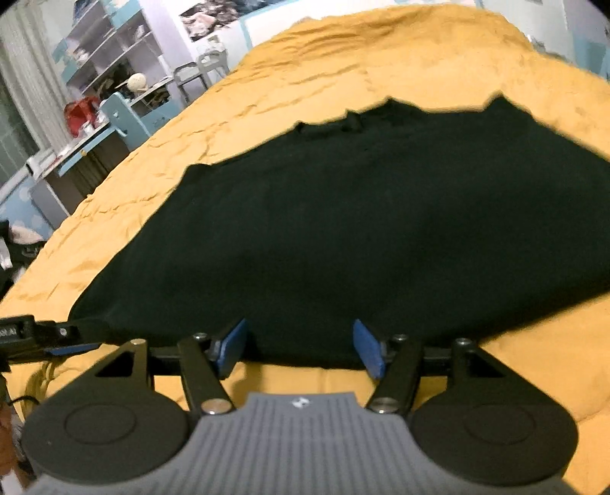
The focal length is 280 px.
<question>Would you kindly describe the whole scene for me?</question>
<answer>The view looks across a bed with a puffy yellow cover, on which a piece of black clothing is laid out. A black and grey gripper with blue-tipped fingers is in the foreground. Behind the bed there is a desk with things on it, some shelves, a grey curtain and pictures on the wall.</answer>
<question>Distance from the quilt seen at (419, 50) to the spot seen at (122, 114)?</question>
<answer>129.6 centimeters.</answer>
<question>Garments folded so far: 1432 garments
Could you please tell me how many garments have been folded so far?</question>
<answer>So far, 1432 garments have been folded.</answer>
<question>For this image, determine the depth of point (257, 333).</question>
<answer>14.7 centimeters.</answer>
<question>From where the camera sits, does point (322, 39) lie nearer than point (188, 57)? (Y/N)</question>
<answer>Y.</answer>
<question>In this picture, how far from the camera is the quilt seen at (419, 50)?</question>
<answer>81.7 centimeters.</answer>
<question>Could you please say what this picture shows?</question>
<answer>A black garment is spread out on a yellow bed cover, with a gripper in front of it and a desk and shelves in the background.</answer>
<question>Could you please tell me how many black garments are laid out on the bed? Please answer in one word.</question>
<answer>One</answer>
